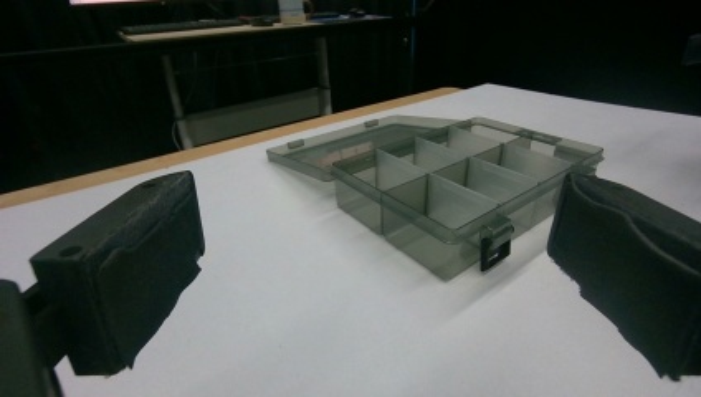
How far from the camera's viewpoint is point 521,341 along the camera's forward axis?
189 mm

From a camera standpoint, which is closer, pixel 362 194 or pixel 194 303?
pixel 194 303

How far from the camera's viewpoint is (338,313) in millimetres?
212

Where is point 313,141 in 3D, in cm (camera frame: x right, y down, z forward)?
(-4.6, -7.1, 44.6)

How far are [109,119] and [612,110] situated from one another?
6.015ft

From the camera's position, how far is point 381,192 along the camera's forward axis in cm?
25.3

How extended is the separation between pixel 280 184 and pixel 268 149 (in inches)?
2.60

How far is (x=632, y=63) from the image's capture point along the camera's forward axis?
715 millimetres

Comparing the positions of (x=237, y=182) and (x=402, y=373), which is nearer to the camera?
(x=402, y=373)

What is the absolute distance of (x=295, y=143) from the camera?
17.00 inches

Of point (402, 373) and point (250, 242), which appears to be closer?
point (402, 373)

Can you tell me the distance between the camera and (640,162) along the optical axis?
376 millimetres

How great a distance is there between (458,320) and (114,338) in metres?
0.18

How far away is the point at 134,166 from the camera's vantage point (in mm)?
465

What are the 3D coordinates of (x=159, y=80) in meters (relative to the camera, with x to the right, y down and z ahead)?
(-0.873, -0.541, 1.628)

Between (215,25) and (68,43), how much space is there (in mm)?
682

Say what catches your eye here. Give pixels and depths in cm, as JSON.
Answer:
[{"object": "box", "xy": [462, 187], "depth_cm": 25.4}]

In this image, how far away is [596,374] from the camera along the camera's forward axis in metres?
0.17
